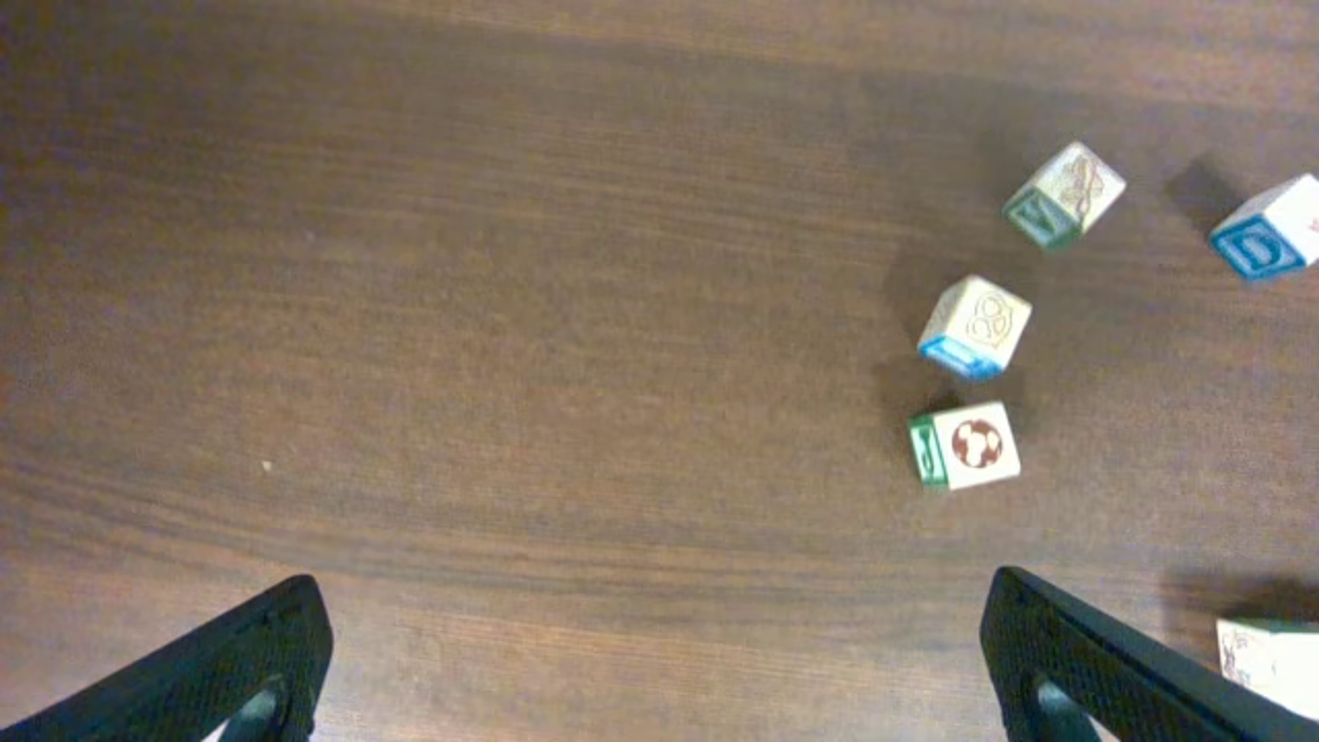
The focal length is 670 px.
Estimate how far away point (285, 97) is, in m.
0.329
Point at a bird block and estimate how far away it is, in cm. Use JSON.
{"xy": [1074, 186], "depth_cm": 29.3}
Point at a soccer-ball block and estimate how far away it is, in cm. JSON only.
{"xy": [963, 444], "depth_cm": 27.3}
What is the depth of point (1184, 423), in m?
0.307
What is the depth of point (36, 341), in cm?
30.6
